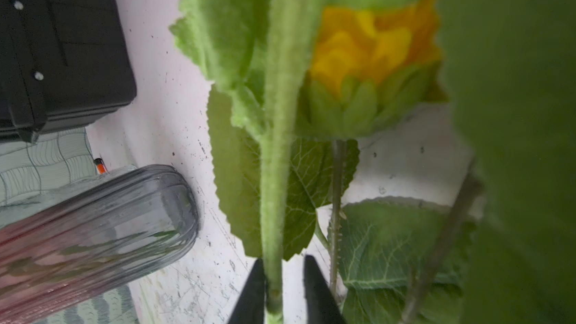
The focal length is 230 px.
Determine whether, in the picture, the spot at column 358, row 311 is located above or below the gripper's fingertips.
In the picture, the spot at column 358, row 311 is below the gripper's fingertips.
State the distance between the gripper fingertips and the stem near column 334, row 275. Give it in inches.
About 1.9 inches from the stem near column 334, row 275.
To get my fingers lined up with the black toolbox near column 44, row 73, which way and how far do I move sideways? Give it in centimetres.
About 24.2 centimetres left.
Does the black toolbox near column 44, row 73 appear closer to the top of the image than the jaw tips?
Yes.
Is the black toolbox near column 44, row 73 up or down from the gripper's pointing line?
Move the gripper up.
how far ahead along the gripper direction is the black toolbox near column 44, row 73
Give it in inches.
The black toolbox near column 44, row 73: 6.7 inches.
